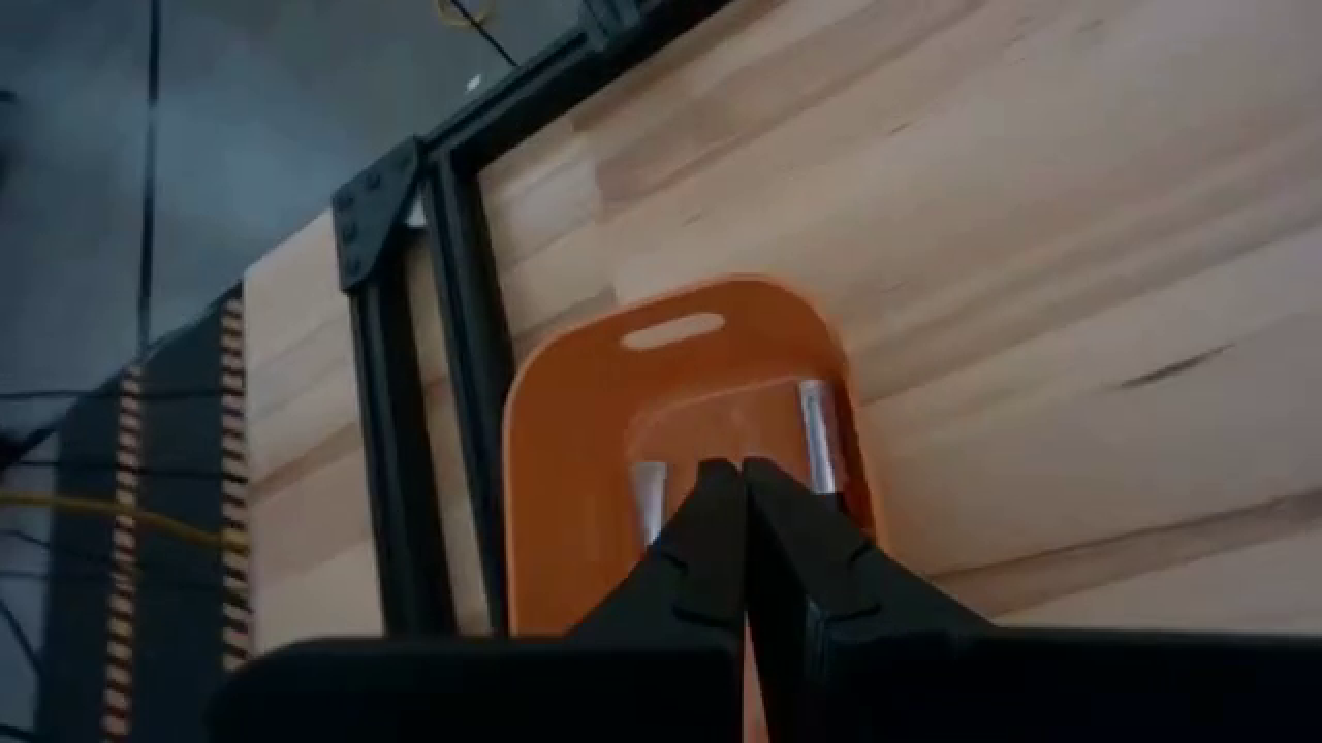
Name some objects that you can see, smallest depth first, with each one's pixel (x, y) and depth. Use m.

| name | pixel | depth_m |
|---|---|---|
| silver metal cylinder | [816, 401] | 0.219 |
| orange plastic tray | [678, 380] | 0.237 |
| silver metal cylinder | [647, 479] | 0.243 |
| black metal frame | [441, 168] | 0.314 |

